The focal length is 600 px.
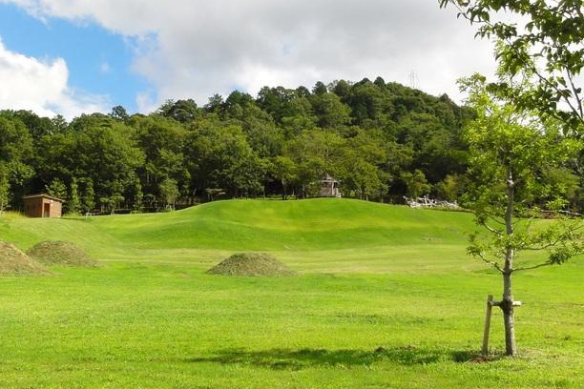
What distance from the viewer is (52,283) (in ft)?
90.1

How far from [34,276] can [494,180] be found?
77.0 ft

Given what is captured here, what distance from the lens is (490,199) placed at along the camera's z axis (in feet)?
47.0

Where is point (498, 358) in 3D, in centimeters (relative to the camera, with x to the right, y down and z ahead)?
(448, 354, 1287)

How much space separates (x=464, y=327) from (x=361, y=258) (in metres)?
33.0

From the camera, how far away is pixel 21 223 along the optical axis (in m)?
62.9

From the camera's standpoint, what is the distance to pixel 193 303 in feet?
74.2

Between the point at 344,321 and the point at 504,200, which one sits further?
the point at 344,321

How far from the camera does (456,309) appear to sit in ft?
73.1

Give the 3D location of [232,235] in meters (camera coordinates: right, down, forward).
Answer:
(-6.68, 4.71, 68.73)

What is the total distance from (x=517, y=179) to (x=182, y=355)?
28.5ft

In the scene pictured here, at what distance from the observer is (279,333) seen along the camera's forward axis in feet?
54.3

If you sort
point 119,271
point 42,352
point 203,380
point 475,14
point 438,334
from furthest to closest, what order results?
point 119,271, point 438,334, point 42,352, point 203,380, point 475,14

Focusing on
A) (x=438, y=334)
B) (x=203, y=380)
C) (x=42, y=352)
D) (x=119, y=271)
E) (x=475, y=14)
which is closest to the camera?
(x=475, y=14)

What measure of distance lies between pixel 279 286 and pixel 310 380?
18.4m

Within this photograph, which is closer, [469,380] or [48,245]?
[469,380]

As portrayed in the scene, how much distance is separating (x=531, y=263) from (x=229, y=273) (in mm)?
21206

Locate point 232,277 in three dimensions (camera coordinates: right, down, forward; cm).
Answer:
(-313, 444, 3224)

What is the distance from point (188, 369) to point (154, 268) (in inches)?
1040

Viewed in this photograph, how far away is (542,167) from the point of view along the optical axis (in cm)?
1382

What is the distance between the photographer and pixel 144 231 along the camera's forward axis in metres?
70.9

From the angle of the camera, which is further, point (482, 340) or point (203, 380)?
point (482, 340)

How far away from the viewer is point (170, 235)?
68.3 metres
